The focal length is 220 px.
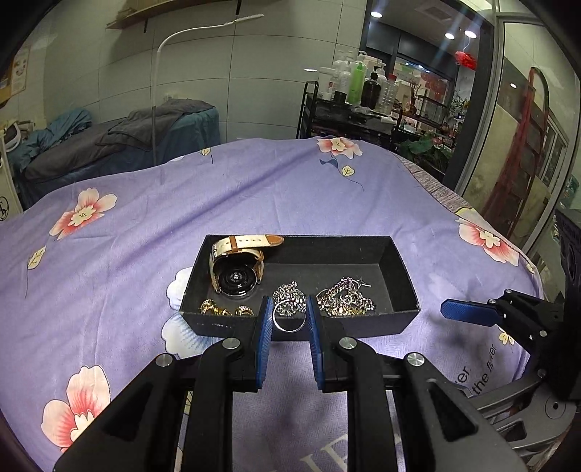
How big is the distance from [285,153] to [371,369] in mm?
423

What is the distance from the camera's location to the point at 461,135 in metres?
1.184

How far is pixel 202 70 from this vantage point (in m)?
0.981

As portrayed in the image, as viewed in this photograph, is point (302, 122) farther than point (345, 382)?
Yes

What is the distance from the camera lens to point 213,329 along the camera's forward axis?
0.557 ft

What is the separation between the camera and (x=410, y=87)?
2.931 metres

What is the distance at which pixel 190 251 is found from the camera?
25.5 cm

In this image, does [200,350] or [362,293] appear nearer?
[200,350]

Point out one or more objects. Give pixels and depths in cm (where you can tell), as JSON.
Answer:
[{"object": "watch", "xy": [236, 264], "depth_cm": 22.9}, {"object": "black tray", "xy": [403, 275], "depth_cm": 19.0}, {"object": "thin silver ring", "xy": [289, 318]}]

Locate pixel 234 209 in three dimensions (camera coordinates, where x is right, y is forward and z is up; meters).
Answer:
(-0.081, 0.313, 0.051)

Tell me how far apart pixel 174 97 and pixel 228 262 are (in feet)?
4.857

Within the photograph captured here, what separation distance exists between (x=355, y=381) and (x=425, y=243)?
0.909ft

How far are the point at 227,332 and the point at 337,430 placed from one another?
121 mm

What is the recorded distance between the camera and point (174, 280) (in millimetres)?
223

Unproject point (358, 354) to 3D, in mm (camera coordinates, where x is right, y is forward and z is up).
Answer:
(24, 68, -38)

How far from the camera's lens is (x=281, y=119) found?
1221mm

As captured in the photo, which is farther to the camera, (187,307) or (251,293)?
(251,293)

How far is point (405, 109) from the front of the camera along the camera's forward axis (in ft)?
10.527
